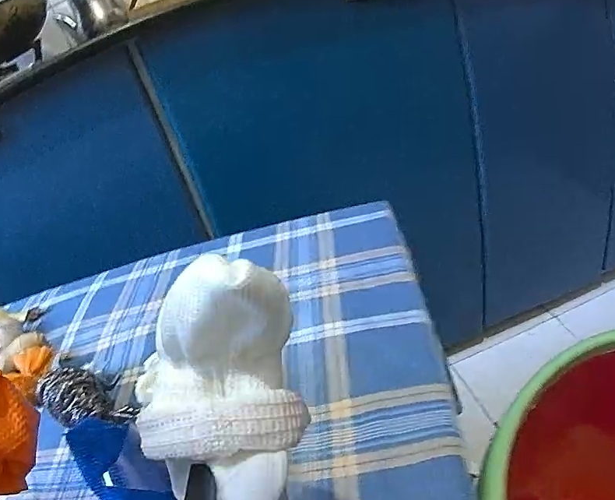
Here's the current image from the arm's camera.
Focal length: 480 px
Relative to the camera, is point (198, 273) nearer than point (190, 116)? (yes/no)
yes
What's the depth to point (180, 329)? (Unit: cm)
~10.6 centimeters
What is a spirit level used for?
It is used to check whether a surface is perfectly horizontal or vertical.
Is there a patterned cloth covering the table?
Yes, the table has a patterned cloth on it.
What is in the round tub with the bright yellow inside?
The tub's inside is red, not yellow.
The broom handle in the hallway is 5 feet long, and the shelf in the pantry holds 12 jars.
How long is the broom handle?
5 feet
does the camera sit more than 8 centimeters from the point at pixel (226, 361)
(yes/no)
yes
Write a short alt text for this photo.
A white fabric-covered object in front of a checked tablecloth, with dark blue cabinets behind.
